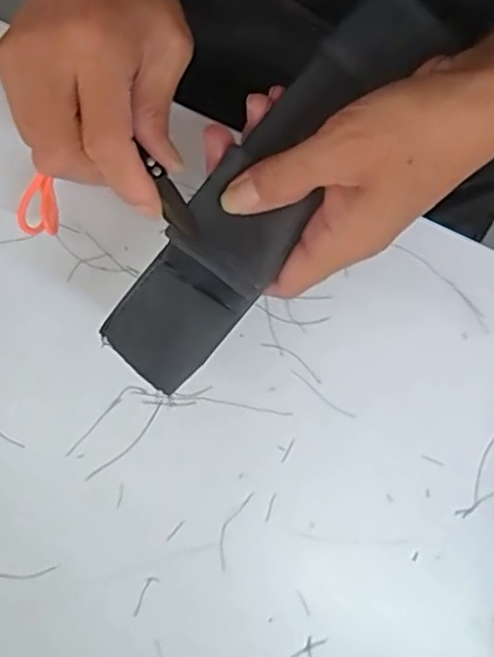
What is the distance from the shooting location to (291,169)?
24.1cm

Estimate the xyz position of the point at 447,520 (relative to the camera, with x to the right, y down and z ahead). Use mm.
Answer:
(102, 97, 367)

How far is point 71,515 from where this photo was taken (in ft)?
1.147

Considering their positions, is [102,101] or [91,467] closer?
[102,101]

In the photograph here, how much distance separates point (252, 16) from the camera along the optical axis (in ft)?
1.070

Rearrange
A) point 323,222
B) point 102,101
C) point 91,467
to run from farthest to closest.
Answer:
1. point 91,467
2. point 323,222
3. point 102,101

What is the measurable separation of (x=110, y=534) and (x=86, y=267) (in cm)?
14.2

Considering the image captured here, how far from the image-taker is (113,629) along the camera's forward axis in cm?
35.1

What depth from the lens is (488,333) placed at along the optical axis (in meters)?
0.373

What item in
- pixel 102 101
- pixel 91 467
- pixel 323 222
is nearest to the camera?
pixel 102 101

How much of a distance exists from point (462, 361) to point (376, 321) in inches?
2.01

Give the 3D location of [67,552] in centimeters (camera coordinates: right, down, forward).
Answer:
(-9.5, 11.5, 34.9)

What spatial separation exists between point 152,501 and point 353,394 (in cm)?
12.2

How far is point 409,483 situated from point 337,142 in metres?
0.207

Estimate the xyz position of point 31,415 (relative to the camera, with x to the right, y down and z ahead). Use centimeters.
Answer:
(-11.7, 4.6, 34.9)

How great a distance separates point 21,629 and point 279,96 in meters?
0.296

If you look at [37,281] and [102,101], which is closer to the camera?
[102,101]

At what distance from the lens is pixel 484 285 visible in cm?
37.3

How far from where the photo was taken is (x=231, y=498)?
0.358 m

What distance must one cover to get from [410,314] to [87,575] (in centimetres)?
22.1

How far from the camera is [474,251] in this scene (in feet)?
1.223

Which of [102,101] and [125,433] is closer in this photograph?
[102,101]

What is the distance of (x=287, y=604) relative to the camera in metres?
0.359
